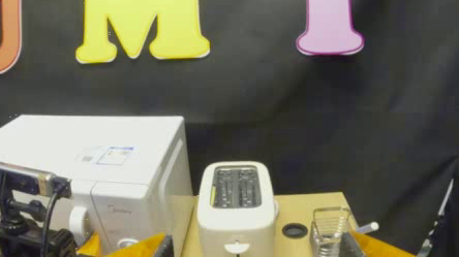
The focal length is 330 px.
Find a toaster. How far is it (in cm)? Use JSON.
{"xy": [237, 200], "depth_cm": 51.1}
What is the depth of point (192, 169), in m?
0.886
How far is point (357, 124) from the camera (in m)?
0.843
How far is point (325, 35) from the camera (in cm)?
77.4
